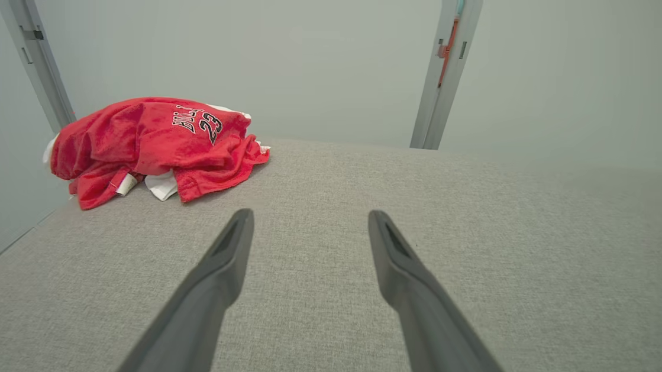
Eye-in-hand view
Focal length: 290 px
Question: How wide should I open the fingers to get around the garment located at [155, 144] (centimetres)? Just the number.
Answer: 12

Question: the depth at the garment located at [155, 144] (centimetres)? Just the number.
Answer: 31

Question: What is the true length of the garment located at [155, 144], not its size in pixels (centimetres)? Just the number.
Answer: 26

